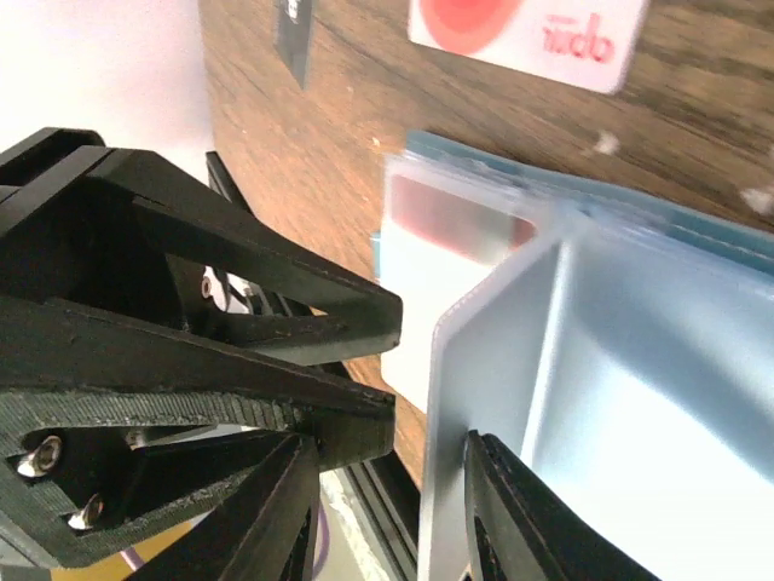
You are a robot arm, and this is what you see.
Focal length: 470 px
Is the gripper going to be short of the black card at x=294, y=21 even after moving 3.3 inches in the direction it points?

Yes.

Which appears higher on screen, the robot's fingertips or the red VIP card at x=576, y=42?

The red VIP card at x=576, y=42 is higher in the photo.

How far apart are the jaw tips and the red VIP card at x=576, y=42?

4.0 inches from the fingertips.

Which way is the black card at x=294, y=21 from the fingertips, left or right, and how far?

2.0 inches left, roughly.

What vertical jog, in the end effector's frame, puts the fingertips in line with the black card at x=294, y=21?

Nudge it 3.8 inches up.

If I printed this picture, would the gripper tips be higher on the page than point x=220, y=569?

Yes.

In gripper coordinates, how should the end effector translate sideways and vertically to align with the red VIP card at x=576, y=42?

It's 1.6 inches right and 3.0 inches up in the gripper's frame.

